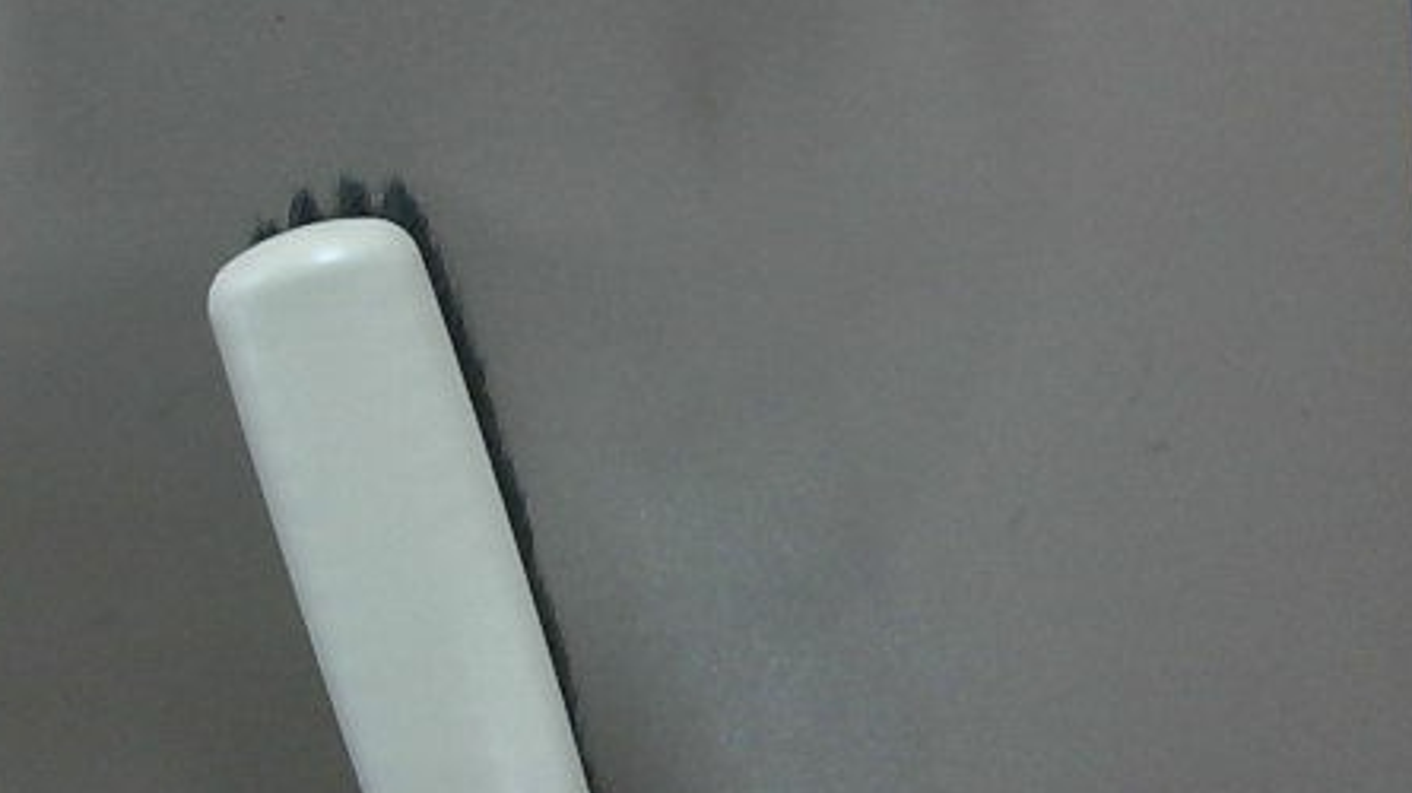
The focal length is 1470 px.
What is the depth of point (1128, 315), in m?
0.30
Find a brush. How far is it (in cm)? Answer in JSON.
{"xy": [382, 467], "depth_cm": 25.4}
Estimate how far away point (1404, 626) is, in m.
0.31
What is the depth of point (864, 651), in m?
0.31
